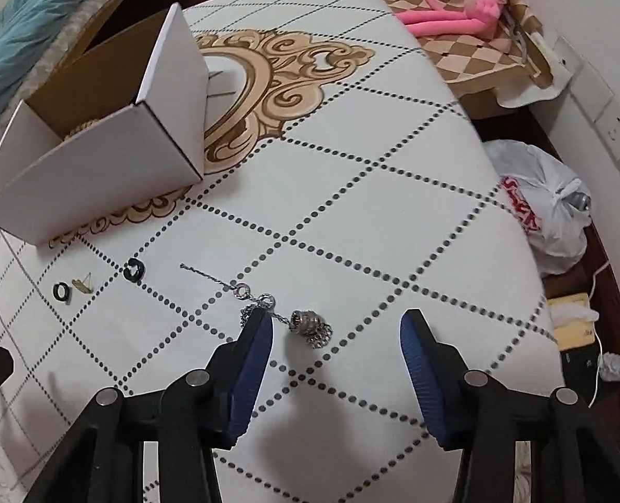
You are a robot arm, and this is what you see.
Which is at less depth: the surface at (486,343) or the surface at (237,92)? The surface at (486,343)
how far away is the surface at (343,123) from the camera in this shot ~18 cm
Is the surface at (182,201) more remote from the camera than the surface at (266,59)? No
Find the depth of the surface at (356,394). ~13 cm
Tell me the distance between the surface at (486,343) and the surface at (182,201). ~18 cm
How far away from the viewer does the surface at (88,358) sit? ~16 cm
What's the spatial distance between the surface at (343,123) and the surface at (356,394)? ~15 cm
How far would I have to move to get from the surface at (237,92) to the surface at (88,358) in a straight line? ~21 cm
